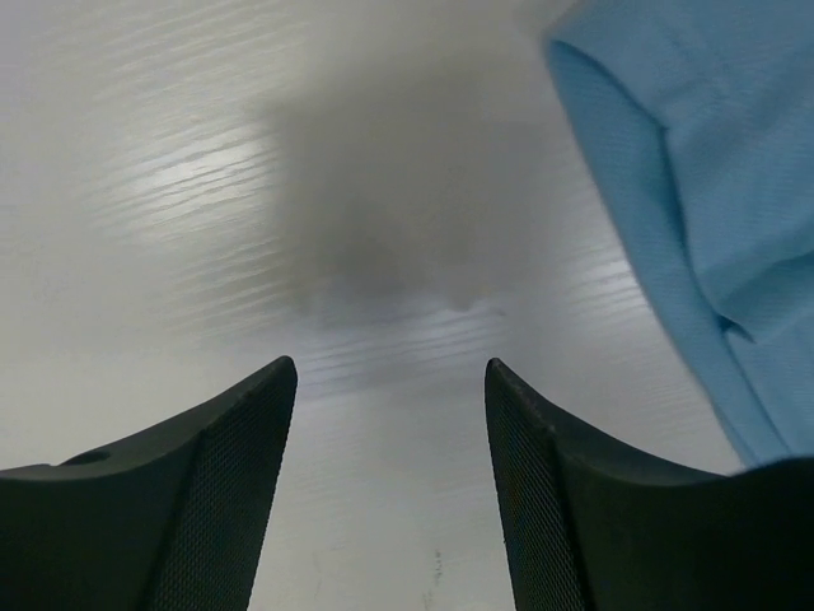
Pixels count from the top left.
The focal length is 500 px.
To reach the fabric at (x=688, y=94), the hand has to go right.
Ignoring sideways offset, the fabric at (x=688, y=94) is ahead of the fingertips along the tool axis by 5.2 cm.
